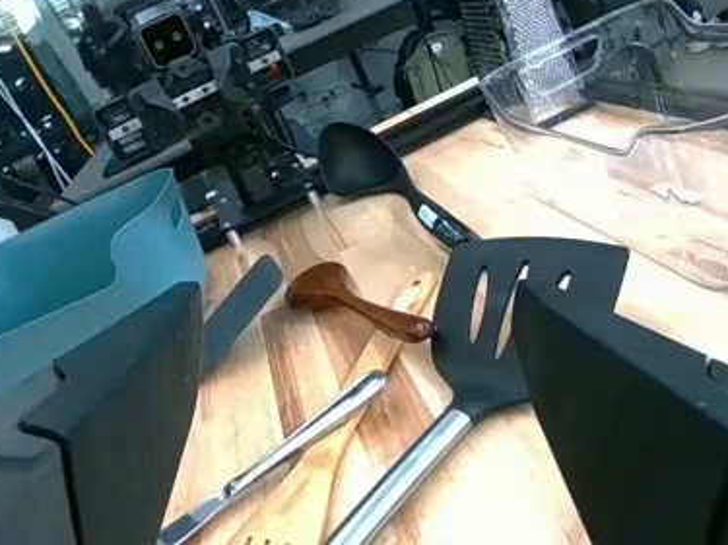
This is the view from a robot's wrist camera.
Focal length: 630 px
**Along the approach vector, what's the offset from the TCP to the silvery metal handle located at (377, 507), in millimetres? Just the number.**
131

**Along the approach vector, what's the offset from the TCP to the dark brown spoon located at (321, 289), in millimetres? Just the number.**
363

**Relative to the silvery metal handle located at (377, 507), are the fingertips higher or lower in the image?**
higher

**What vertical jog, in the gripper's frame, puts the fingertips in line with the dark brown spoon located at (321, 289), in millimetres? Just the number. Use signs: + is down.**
198

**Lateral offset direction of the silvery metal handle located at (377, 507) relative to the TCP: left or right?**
right

